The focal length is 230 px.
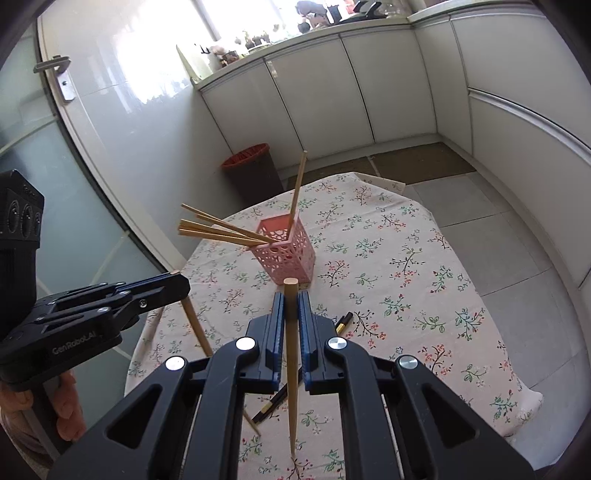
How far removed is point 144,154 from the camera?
640 mm

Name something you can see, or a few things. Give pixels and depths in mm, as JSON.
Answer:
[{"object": "black chopstick", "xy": [344, 321], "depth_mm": 298}]

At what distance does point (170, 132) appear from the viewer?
0.776m

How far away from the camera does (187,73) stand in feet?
2.927

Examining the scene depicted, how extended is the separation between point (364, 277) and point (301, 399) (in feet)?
0.676

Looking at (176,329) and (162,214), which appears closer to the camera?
(176,329)

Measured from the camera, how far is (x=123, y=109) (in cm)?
52.8

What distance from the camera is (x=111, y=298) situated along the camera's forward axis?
0.098m

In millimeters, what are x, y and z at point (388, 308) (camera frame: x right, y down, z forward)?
(135, 90, 291)

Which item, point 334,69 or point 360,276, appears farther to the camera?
point 334,69

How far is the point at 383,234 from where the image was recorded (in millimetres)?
396

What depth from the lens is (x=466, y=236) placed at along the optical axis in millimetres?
590

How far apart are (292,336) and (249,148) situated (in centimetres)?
122.8

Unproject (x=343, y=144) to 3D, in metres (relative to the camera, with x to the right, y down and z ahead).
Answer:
(0.292, -0.560, 1.169)

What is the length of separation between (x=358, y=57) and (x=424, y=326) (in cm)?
118.5

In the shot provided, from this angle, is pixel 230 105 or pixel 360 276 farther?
pixel 230 105

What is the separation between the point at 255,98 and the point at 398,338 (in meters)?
1.221

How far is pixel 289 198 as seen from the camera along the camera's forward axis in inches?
23.40
